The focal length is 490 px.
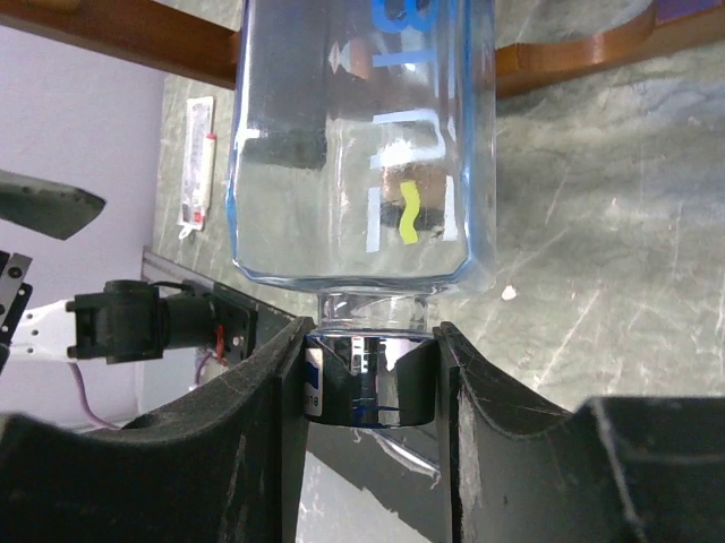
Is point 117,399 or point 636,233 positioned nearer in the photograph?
point 636,233

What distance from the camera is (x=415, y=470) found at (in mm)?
364

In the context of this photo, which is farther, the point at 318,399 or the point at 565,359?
the point at 565,359

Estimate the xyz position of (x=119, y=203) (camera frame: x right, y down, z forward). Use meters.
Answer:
(-0.385, -0.109, 0.803)

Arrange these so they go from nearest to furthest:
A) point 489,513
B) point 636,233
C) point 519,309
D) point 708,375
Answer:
point 489,513, point 708,375, point 636,233, point 519,309

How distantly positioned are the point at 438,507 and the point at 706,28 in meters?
0.323

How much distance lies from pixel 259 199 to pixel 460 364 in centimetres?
5.9

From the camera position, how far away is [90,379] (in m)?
0.821

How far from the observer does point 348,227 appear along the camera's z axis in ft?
0.367

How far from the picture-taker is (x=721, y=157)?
0.219 m

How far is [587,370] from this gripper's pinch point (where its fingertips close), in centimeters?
17.5

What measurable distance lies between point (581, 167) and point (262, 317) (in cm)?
37.5

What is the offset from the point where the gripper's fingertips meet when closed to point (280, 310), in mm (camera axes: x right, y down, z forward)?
(-89, 23, 370)

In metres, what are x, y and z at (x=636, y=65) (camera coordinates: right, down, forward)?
(0.145, -0.110, 0.249)

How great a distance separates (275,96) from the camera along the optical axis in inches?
4.65

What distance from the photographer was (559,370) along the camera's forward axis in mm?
281

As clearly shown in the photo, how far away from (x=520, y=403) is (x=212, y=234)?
61.2cm

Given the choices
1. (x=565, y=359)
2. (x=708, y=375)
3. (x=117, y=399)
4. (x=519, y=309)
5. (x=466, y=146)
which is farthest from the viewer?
(x=117, y=399)

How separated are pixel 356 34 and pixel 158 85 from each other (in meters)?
0.797

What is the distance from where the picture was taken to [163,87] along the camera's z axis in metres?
0.792

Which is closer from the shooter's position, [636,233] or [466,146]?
[466,146]

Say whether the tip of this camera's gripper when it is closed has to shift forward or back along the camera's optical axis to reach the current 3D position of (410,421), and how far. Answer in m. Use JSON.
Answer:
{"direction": "back", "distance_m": 0.036}

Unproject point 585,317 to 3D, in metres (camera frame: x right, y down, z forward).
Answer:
(0.126, 0.026, 0.269)

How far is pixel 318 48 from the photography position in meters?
0.117

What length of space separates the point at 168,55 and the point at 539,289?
24.3cm

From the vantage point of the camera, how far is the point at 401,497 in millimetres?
374

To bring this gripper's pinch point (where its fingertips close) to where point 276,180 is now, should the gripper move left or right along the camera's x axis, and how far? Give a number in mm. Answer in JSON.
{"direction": "left", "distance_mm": 24}
